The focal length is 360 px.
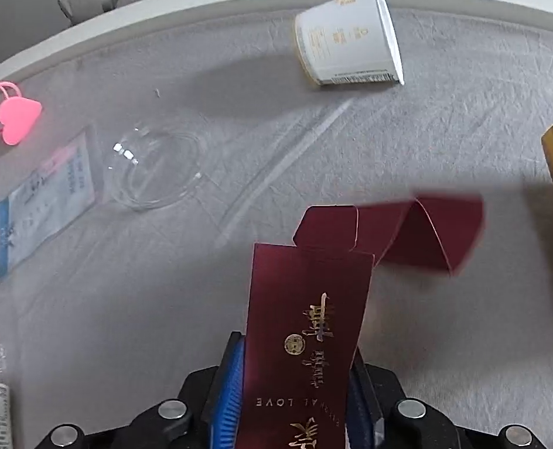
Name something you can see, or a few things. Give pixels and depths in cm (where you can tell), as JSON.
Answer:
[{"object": "clear lid", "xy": [153, 169]}, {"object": "dark red flattened paper box", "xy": [306, 350], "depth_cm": 10.6}, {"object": "tipped paper cup", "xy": [347, 40], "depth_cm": 18.7}]

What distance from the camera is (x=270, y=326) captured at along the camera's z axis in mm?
111

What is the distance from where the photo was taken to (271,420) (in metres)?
0.105

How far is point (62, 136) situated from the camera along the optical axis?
27.5 centimetres

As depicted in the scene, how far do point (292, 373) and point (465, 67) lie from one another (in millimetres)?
231

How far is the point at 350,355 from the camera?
4.00 inches

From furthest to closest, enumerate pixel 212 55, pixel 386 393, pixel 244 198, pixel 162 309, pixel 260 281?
pixel 212 55 → pixel 244 198 → pixel 162 309 → pixel 260 281 → pixel 386 393

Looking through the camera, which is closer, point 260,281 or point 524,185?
point 260,281

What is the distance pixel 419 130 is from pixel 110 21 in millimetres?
351

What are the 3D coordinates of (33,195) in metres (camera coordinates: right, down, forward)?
(-0.200, -0.028, 0.249)

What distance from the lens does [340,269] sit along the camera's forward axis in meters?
0.109

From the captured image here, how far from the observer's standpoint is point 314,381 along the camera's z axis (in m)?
0.103

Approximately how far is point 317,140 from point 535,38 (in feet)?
0.744

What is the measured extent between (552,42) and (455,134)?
175 millimetres

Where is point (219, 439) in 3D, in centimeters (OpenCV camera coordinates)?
(-1.4, 5.0, 7.3)

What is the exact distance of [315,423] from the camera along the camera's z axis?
101mm

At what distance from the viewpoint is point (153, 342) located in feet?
0.550

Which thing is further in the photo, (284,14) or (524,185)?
(284,14)
